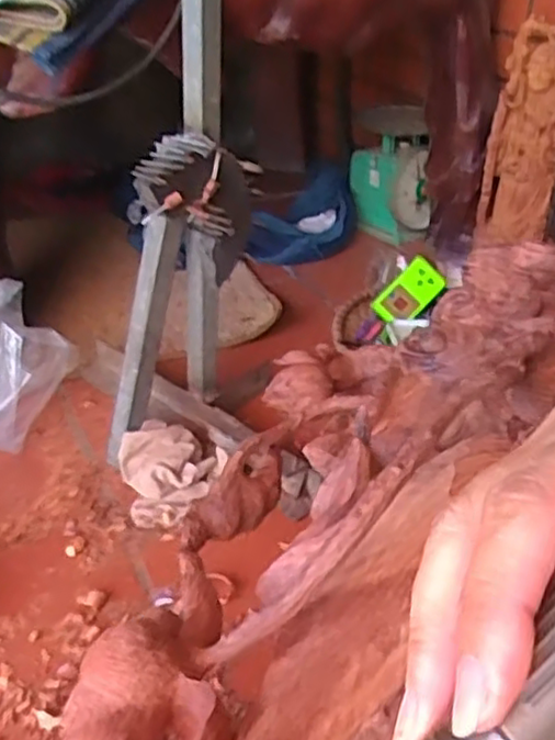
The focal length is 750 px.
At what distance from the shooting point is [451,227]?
1175 mm

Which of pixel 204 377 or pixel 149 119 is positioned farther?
pixel 149 119

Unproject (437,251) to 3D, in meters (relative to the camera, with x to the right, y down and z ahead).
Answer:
(0.242, -0.180, 1.140)

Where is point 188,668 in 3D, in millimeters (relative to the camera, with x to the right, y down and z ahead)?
(-36, 118, 306)

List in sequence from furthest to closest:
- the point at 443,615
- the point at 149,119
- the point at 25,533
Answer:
the point at 149,119 > the point at 25,533 > the point at 443,615

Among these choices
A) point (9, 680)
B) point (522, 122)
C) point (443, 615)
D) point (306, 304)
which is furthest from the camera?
point (306, 304)

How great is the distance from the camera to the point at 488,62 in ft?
3.265

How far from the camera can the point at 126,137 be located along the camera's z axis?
146.4 cm

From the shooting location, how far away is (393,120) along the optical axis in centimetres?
116.6

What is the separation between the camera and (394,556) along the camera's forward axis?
0.342 m

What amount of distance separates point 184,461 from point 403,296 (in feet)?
1.252

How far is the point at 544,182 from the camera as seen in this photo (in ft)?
3.258

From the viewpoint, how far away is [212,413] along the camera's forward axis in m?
0.776

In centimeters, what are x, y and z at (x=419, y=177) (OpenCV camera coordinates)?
(22.6, -30.6, 118.6)

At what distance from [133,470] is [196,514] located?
0.350 m

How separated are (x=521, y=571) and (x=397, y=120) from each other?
111.2cm

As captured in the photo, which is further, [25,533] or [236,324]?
[236,324]

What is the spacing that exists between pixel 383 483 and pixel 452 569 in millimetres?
148

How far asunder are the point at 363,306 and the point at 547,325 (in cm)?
55.2

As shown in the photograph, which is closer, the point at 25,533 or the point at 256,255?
the point at 25,533

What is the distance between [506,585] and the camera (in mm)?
149

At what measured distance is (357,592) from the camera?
1.078 feet

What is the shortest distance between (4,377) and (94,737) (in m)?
0.589
